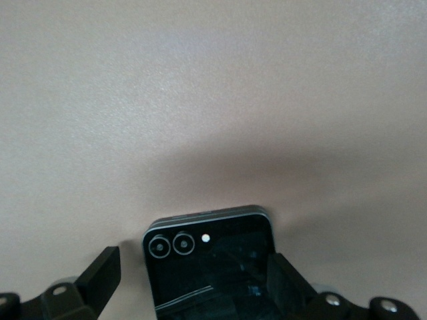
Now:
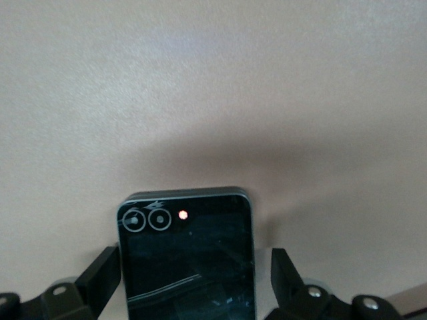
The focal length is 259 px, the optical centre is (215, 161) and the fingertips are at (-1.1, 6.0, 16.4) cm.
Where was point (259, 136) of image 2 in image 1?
[273, 147]
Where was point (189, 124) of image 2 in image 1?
[202, 134]
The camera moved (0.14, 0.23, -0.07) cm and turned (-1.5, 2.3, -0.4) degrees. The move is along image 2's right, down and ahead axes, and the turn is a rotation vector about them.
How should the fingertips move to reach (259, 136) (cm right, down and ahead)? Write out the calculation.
Match in image 1: (273, 147)
Lens distortion: small
Corrected for the turn = (273, 147) rotated by (1.5, -2.3, 0.4) degrees = (262, 141)
Parallax in y = 141 − 136 = 5 px, too small to triangulate
Estimated depth ≈ 14.7 cm
Right of the camera = (x − centre x) × depth ÷ focal length = (259 − 215) × 14.7 ÷ 259 = 2.5 cm
Down from the camera = (y − centre y) × depth ÷ focal length = (136 − 161) × 14.7 ÷ 259 = -1.4 cm
Offset = (right, down, depth) − fingertips = (2.5, -1.4, 14.7) − (-1.1, 6.0, 16.4) = (3.6, -7.4, -1.7) cm
If I closed now, would that point be between the fingertips? no
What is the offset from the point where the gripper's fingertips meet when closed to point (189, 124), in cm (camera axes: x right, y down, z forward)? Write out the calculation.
Match in image 1: (202, 134)
Lens distortion: small
Corrected for the turn = (202, 134) rotated by (1.5, -2.3, 0.4) degrees = (192, 127)
Parallax in x = 192 − 189 = 3 px, too small to triangulate
Estimated depth ≈ 14.5 cm
Right of the camera = (x − centre x) × depth ÷ focal length = (189 − 215) × 14.5 ÷ 259 = -1.5 cm
Down from the camera = (y − centre y) × depth ÷ focal length = (124 − 161) × 14.5 ÷ 259 = -2.1 cm
Offset = (right, down, depth) − fingertips = (-1.5, -2.1, 14.5) − (-1.1, 6.0, 16.4) = (-0.4, -8.1, -1.9) cm
If I closed now, would that point be between the fingertips? no
